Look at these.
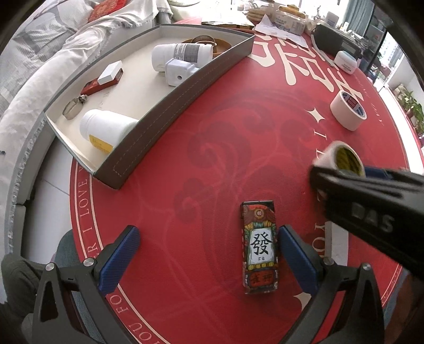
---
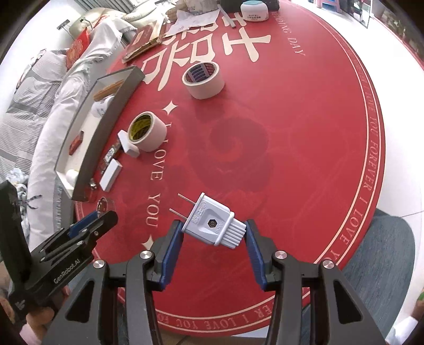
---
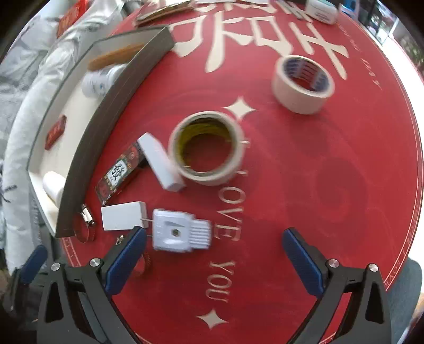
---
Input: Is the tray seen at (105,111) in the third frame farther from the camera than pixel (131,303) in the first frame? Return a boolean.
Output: true
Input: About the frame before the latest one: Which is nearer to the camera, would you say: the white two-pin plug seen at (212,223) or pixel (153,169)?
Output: the white two-pin plug seen at (212,223)
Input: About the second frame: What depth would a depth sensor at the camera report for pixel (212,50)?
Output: 23.1cm
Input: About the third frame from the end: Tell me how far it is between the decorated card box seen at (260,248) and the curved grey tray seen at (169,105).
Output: 12.9cm
